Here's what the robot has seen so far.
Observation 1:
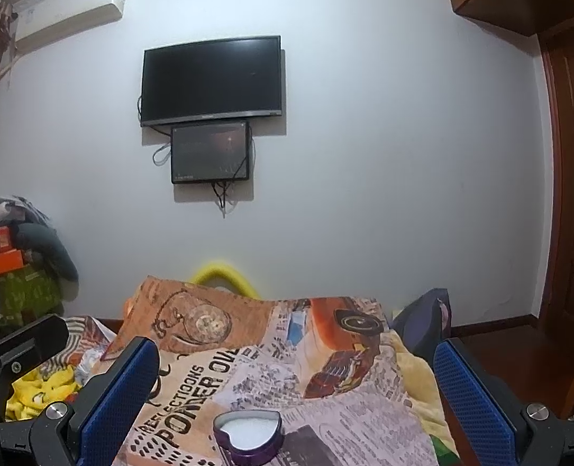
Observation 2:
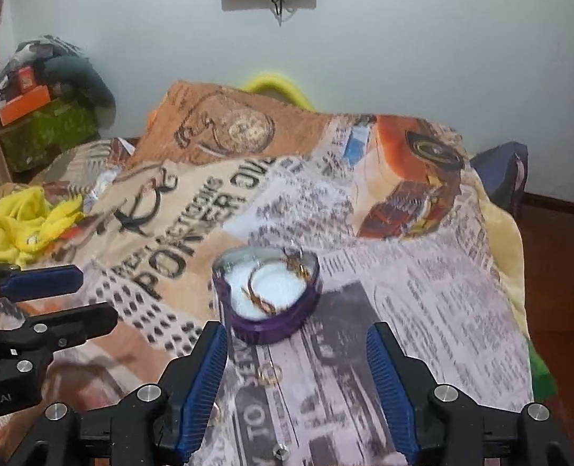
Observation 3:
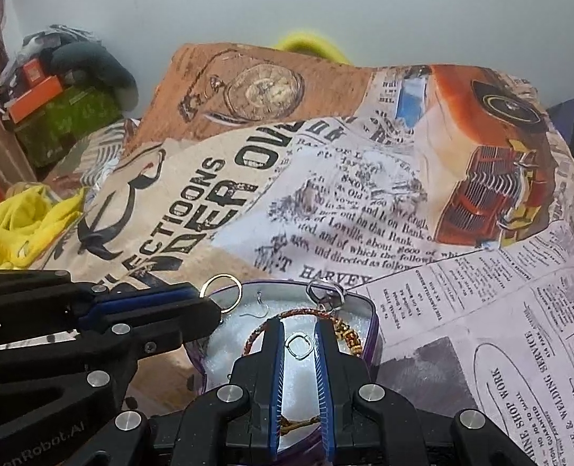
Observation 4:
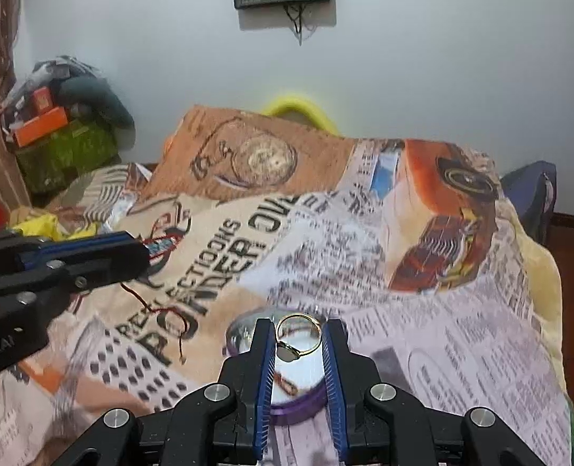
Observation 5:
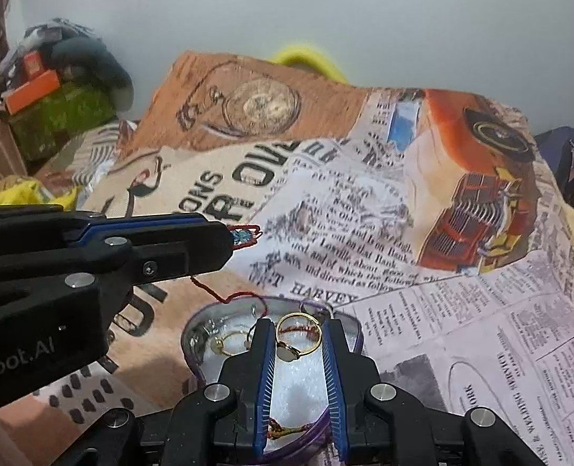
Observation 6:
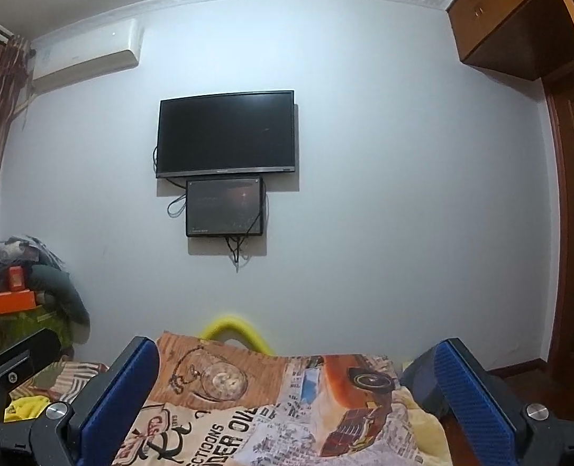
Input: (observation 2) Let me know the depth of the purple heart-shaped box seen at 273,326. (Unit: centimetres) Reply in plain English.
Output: Roughly 25 cm from the viewpoint.
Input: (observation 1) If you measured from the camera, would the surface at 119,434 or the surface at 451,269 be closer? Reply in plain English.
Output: The nearer one is the surface at 119,434.
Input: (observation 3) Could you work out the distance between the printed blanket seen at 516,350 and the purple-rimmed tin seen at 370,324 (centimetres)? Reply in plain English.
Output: I'd say 9 cm.
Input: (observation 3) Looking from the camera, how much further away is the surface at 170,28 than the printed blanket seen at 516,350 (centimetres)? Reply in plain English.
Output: Just about 105 cm.
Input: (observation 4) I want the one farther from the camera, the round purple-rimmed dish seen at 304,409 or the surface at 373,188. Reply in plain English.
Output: The surface at 373,188, it's more distant.
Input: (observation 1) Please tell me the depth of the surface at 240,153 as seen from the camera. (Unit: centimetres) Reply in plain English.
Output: The depth is 150 cm.
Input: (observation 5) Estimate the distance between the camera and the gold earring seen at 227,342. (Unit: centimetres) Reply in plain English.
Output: It's 17 cm away.
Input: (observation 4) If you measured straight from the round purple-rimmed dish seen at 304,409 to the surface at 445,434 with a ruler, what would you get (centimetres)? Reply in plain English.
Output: About 17 cm.
